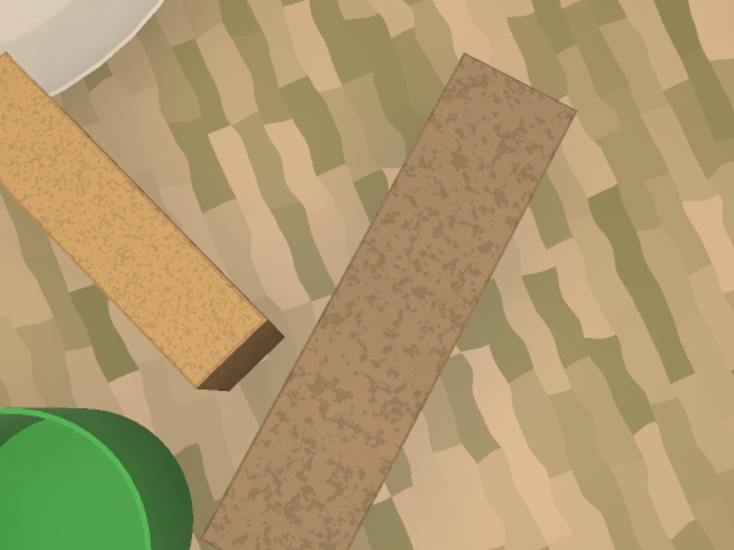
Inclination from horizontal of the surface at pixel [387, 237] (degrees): 0 degrees
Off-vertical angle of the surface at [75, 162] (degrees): 90 degrees
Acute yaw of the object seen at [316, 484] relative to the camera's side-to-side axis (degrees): 62 degrees
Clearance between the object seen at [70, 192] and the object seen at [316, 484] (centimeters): 1.1 cm
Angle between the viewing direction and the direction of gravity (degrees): 8 degrees
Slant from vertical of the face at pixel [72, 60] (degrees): 61 degrees
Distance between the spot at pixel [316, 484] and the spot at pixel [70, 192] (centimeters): 9.6 cm
